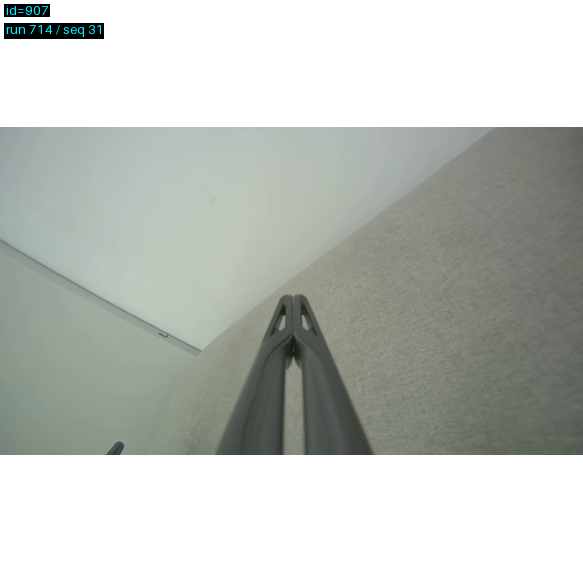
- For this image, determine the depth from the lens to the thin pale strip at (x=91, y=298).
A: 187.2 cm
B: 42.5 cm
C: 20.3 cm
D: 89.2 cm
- D
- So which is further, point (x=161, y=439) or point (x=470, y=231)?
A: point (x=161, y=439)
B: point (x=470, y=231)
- A
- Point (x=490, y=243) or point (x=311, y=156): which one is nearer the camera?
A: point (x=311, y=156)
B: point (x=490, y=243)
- B
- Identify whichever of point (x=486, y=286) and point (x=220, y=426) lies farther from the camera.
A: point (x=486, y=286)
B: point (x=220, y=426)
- B
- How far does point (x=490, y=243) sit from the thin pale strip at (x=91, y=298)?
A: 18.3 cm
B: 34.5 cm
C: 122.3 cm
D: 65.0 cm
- C
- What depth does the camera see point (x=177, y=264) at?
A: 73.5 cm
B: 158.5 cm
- A
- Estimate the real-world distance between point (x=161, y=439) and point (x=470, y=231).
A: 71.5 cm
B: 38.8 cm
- A
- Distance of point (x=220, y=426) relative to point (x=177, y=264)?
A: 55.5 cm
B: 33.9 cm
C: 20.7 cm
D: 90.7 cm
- A
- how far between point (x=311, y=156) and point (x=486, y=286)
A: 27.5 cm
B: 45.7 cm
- B
